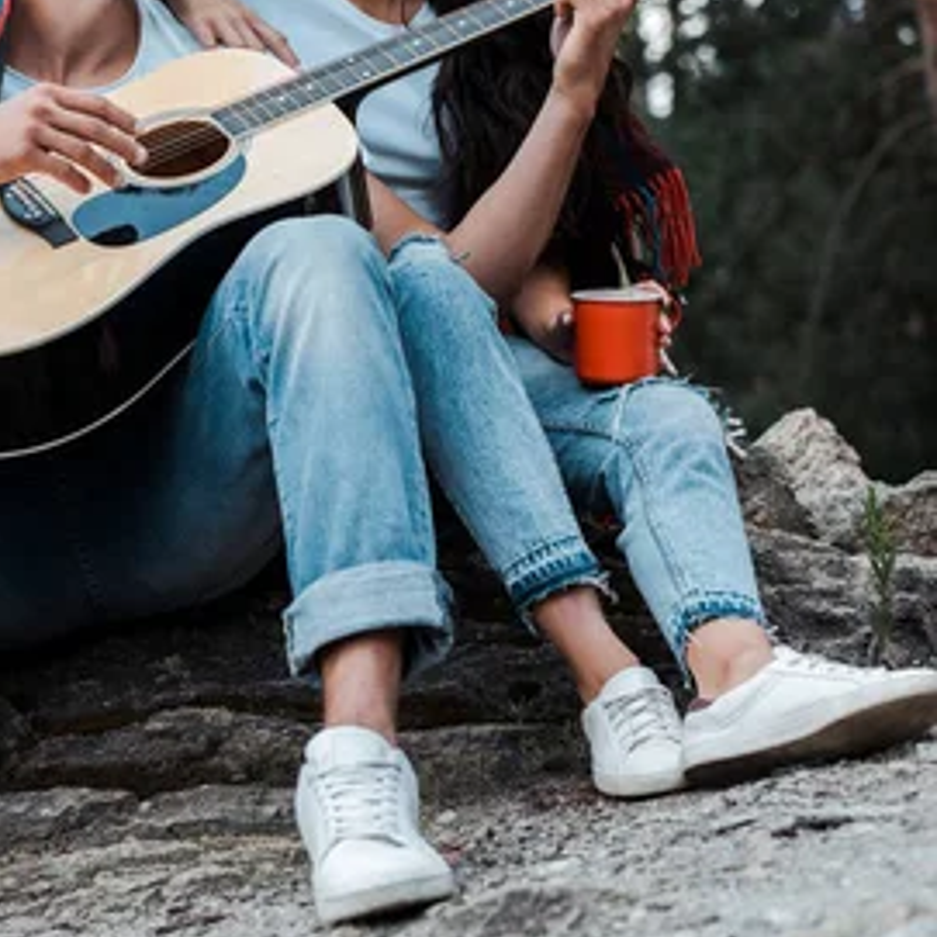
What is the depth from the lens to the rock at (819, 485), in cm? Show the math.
Opposite edges: (772, 424), (856, 534)
True span parallel to the image plane ~ 25.7 cm
Span in pixels = sqrt((856 - 772)**2 + (534 - 424)**2) = 138 px
Focal length ~ 2680 px
Depth = focal length * true span / span in pixels = 2680 * 25.7 / 138 = 499.1 cm
